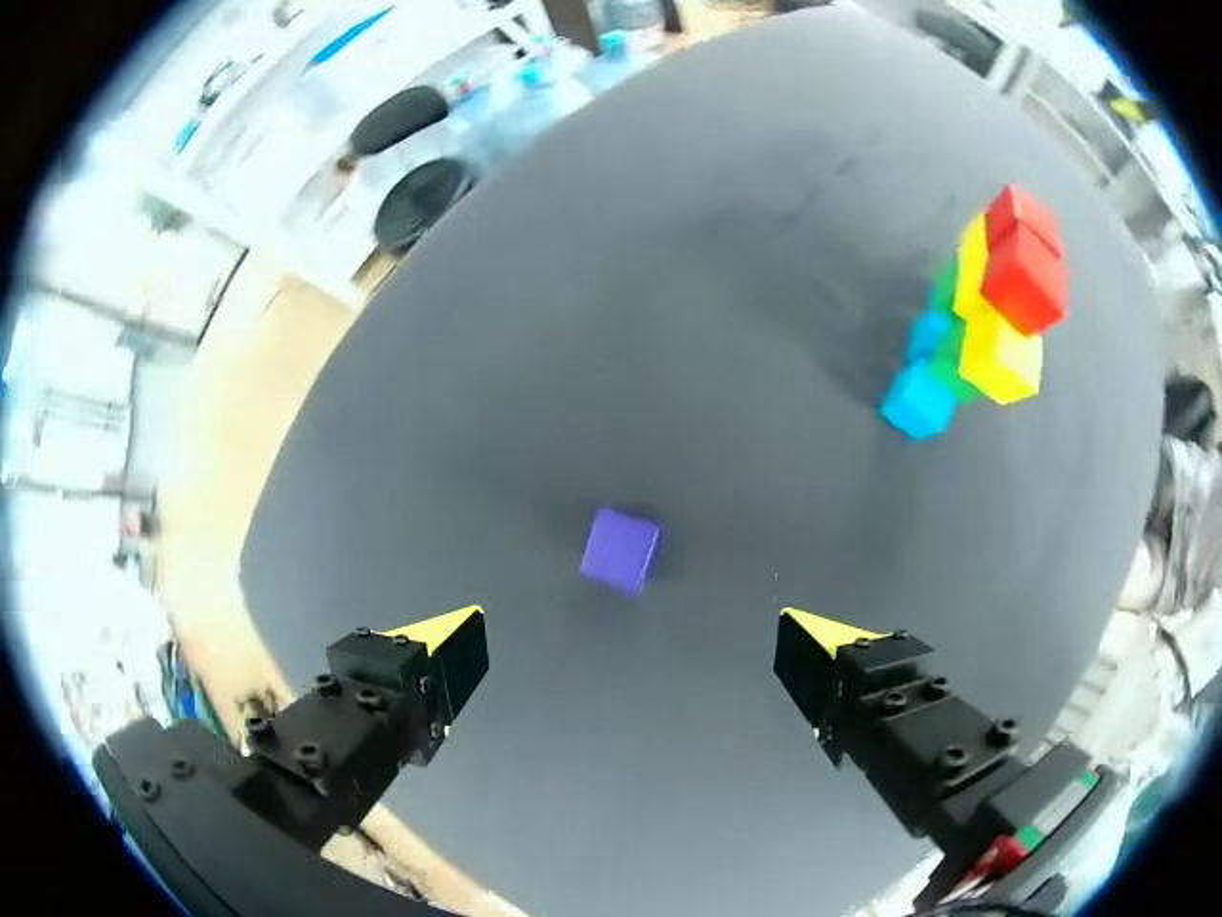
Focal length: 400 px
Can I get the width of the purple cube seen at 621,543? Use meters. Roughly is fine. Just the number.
0.03

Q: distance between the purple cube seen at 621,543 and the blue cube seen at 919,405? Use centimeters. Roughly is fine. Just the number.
16

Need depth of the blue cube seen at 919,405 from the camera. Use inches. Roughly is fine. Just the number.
6

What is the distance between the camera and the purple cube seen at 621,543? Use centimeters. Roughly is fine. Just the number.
18

